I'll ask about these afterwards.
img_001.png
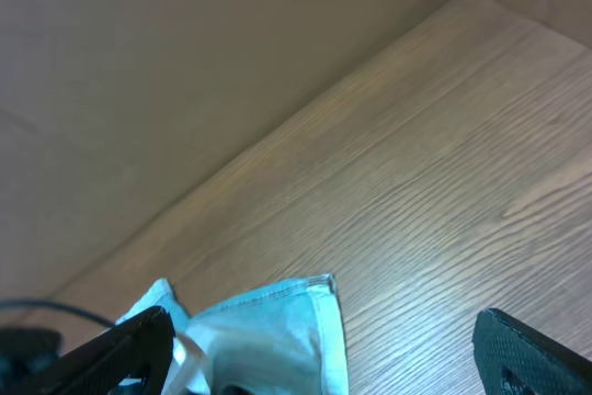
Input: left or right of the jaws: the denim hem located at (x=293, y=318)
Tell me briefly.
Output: Left for the denim hem located at (x=293, y=318).
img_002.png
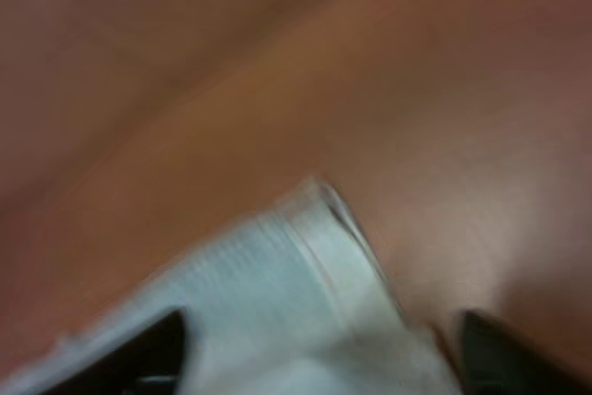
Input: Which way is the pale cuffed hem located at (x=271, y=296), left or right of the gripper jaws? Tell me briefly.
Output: From what I can see, left.
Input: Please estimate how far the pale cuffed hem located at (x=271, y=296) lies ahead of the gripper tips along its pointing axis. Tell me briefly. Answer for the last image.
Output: 0.114 m along the approach axis.
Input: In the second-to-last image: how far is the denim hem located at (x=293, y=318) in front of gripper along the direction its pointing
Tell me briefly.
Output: Approximately 0.303 m.
